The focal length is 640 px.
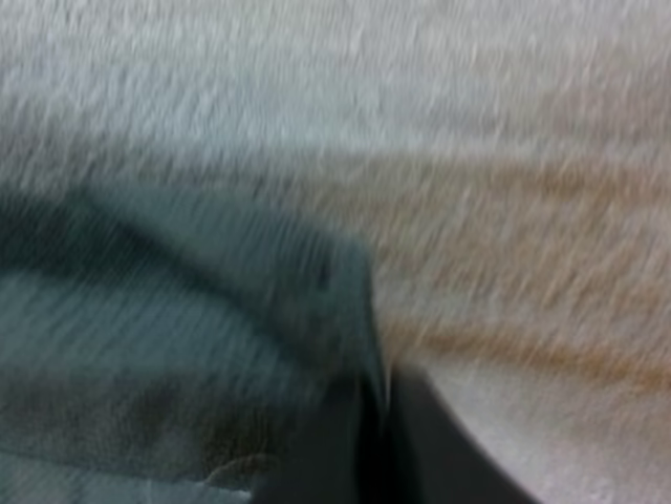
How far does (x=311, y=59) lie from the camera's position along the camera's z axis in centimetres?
27.0

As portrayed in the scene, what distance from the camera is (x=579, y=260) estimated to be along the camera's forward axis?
249 mm

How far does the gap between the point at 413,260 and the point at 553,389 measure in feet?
0.242

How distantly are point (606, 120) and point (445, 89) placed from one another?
6.3cm

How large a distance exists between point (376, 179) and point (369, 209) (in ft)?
0.042

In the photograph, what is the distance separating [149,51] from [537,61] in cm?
16.5

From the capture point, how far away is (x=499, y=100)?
0.255 metres

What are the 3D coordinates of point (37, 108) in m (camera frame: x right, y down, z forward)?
(-0.140, -0.070, 0.295)

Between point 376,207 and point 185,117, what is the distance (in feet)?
0.308

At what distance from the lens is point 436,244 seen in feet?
0.851

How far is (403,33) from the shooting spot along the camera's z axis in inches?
10.32

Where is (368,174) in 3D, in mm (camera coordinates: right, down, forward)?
(11, -36, 265)

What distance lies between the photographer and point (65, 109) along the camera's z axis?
29.2 centimetres

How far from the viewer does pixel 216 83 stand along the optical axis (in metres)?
0.278

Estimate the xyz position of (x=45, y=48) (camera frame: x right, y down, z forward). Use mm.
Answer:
(-136, -98, 294)

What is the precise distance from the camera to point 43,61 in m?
0.294

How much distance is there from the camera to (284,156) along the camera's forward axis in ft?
0.893

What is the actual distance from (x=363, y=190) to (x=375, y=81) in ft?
0.148
